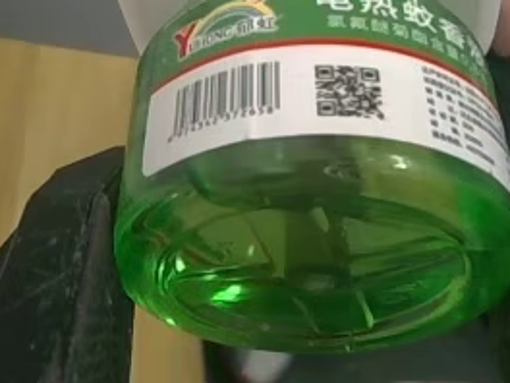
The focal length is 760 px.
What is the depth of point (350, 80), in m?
0.069
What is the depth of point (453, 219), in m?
0.069
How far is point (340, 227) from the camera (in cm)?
7.0
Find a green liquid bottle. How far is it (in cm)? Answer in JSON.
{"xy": [321, 188], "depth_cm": 6.5}
